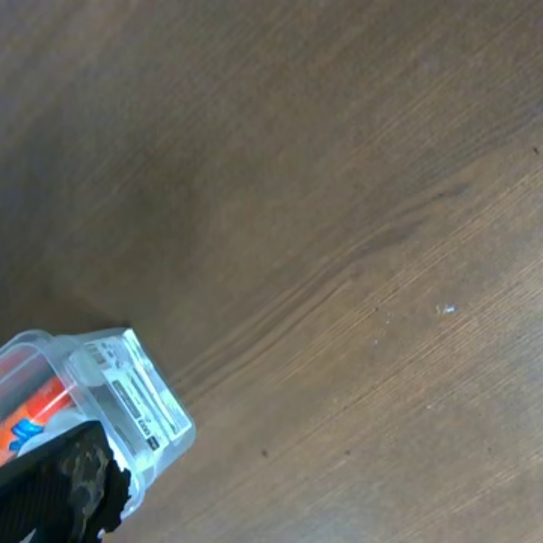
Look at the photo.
| fingertips to the orange tube seen at (x=50, y=400) | 13.9 inches |
| the container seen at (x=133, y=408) left/right of gripper | left |
| TCP to the container along tool axis | 7.8 inches |
